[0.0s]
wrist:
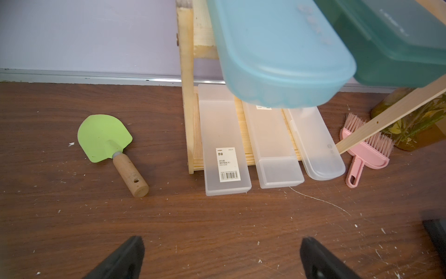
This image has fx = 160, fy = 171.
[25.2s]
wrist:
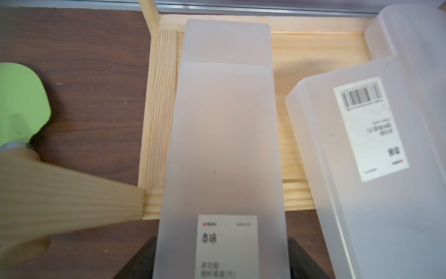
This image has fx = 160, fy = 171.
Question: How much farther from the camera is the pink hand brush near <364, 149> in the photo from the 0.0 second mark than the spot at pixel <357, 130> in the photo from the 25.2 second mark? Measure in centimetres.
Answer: 27.2 cm

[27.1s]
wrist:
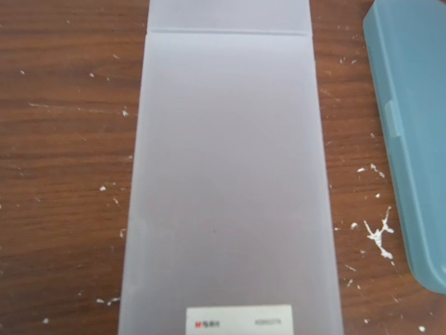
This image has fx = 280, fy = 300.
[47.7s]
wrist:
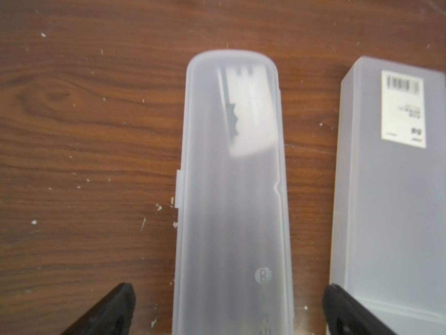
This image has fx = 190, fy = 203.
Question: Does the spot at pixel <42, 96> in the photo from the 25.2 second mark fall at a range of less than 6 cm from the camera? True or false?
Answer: False

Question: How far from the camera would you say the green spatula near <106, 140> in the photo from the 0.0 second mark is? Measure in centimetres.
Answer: 28.1 cm

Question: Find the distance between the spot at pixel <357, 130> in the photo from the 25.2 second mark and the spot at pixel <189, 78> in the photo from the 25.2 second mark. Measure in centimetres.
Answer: 11.4 cm

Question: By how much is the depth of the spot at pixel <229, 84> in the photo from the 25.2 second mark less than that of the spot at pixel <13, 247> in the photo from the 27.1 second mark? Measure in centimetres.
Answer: 3.8 cm

